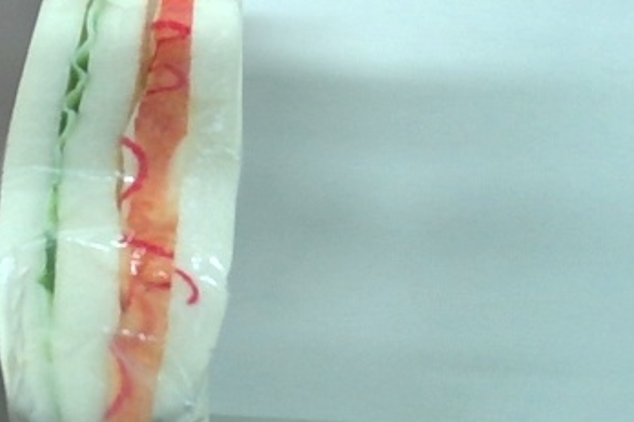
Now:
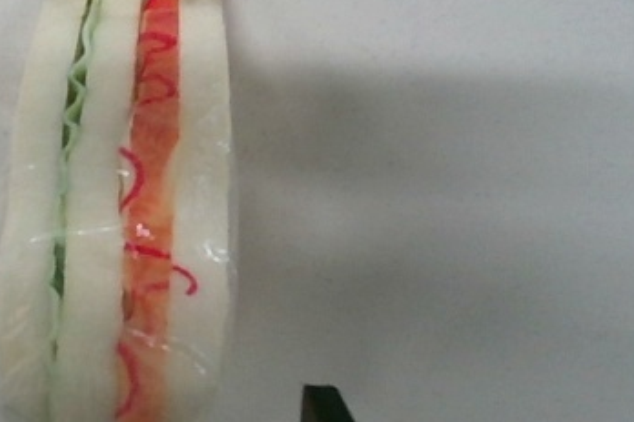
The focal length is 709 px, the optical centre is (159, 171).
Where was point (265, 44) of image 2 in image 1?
[541, 69]
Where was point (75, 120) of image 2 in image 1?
moved
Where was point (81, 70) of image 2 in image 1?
moved
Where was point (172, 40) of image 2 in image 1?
moved
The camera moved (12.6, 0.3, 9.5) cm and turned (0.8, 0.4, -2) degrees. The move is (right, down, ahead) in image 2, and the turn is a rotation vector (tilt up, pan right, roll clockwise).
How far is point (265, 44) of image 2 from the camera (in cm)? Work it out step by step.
Match in image 1: (541, 69)
Lens distortion: small
With the camera's turn undone = (541, 69) rotated by (-0.8, -0.4, 2) degrees = (537, 93)
Shift in x = 537 - 265 = 272 px
Pixels from centre = 537 - 159 = 378 px
Depth = (focal length * move right - pixels from centre * move ahead) / shift = (709 * 12.6 - 378 * 9.5) / 272 = (8933.4 - 3591) / 272 = 5342.4 / 272 = 19.6 cm
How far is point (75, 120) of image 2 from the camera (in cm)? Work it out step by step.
Match in image 1: it moved, so can't triangulate
Estimated depth: about 14.5 cm
